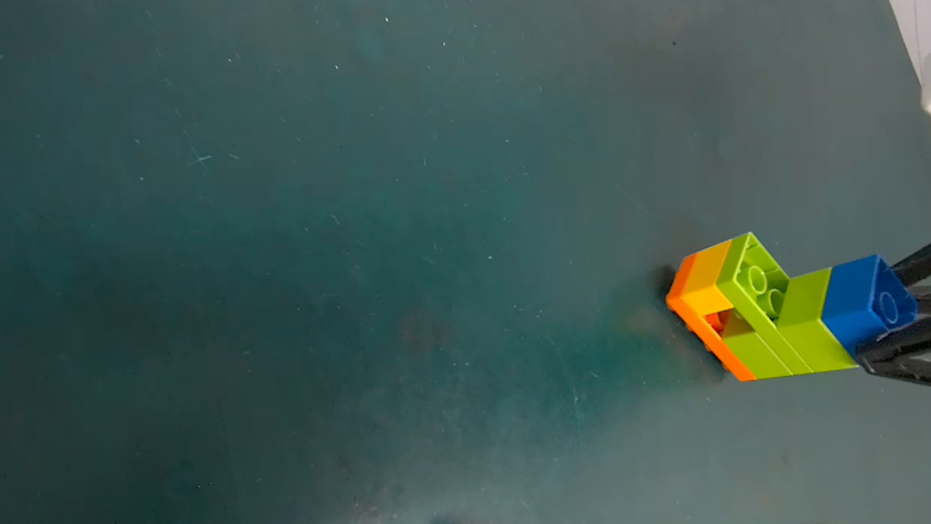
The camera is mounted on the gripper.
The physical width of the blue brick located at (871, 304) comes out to 3 cm.
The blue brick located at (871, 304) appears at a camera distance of 20 cm.
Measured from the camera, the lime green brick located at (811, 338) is 22 cm away.
